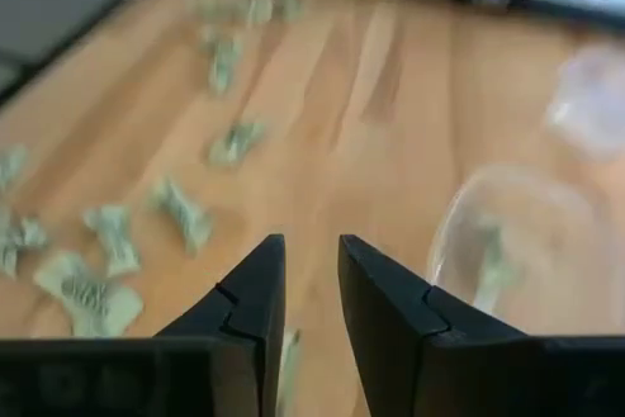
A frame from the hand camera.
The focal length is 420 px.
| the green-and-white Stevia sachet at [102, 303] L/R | Left |
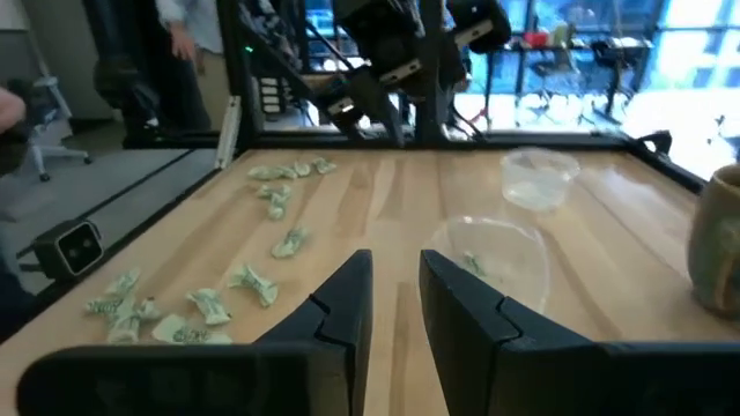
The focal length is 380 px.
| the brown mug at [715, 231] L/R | Right |
